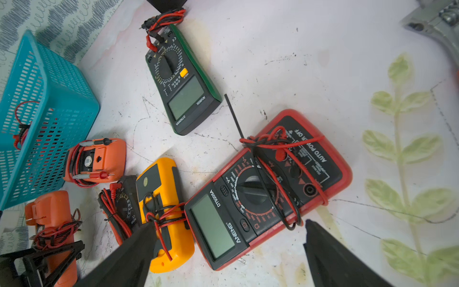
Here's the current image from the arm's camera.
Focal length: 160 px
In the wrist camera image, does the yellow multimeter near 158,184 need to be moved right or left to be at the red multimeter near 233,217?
Right
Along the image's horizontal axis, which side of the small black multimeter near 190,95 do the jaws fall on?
Right
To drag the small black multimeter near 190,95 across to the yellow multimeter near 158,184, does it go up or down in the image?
Down
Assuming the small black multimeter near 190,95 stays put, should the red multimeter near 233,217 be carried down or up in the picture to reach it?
Up
